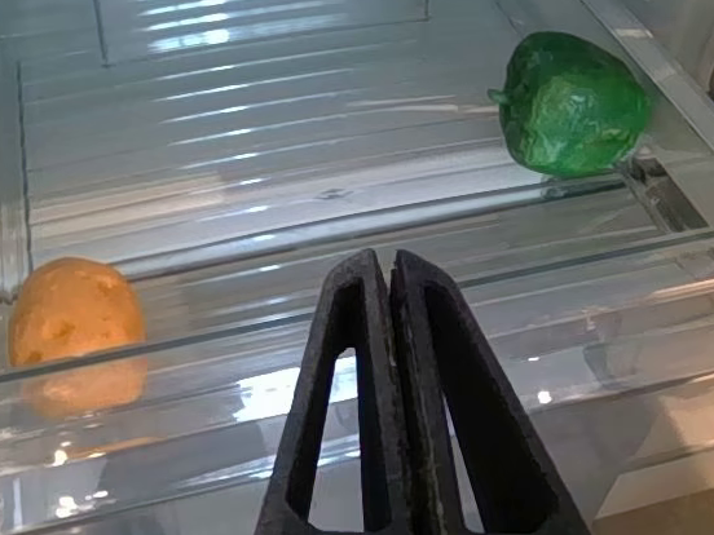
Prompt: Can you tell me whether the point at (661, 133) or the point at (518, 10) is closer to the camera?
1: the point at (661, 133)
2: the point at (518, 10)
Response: 1

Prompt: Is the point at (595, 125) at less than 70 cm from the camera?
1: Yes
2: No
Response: 1

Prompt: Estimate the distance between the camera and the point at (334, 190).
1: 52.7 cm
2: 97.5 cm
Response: 1

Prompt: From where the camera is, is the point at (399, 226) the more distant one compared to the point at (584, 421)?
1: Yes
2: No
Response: 1

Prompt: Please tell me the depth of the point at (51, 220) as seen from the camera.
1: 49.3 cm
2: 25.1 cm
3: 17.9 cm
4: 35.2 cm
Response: 1

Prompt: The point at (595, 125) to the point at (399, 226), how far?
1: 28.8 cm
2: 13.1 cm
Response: 2

